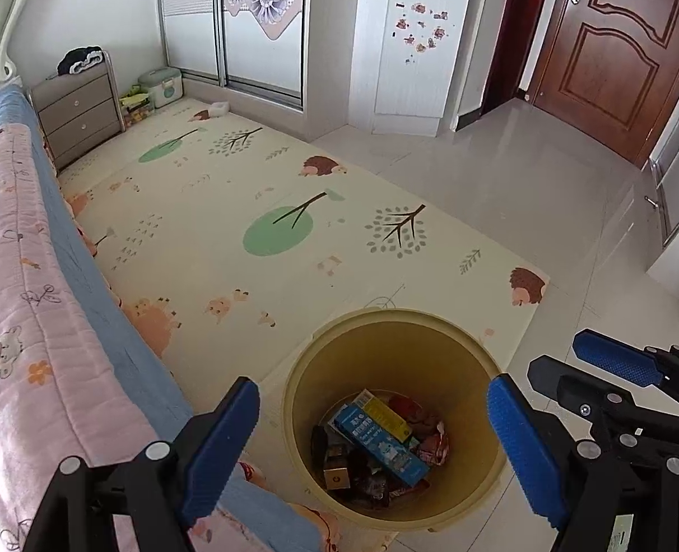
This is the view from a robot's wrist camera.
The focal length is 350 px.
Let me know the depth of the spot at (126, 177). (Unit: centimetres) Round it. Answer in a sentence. The camera is separated from the spot at (126, 177) by 109 centimeters.
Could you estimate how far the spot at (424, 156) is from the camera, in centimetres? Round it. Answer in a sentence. The distance from the camera to the spot at (424, 156) is 122 centimeters.
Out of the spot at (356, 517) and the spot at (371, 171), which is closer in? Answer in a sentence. Of the spot at (356, 517) and the spot at (371, 171), the one in front from the camera's view is the spot at (356, 517).
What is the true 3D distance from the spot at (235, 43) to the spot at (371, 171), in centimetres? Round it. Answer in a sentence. The actual distance between the spot at (235, 43) and the spot at (371, 171) is close to 87 centimeters.
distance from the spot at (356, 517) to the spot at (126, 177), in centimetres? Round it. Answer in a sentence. The 3D distance between the spot at (356, 517) and the spot at (126, 177) comes to 130 centimeters.
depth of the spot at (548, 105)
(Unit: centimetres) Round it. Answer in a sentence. The spot at (548, 105) lies at roughly 173 centimeters from the camera.
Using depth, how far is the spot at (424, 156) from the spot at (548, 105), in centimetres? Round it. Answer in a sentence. The direct distance between the spot at (424, 156) and the spot at (548, 105) works out to 131 centimeters.
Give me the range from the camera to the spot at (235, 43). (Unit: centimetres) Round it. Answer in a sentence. The camera is separated from the spot at (235, 43) by 119 centimeters.
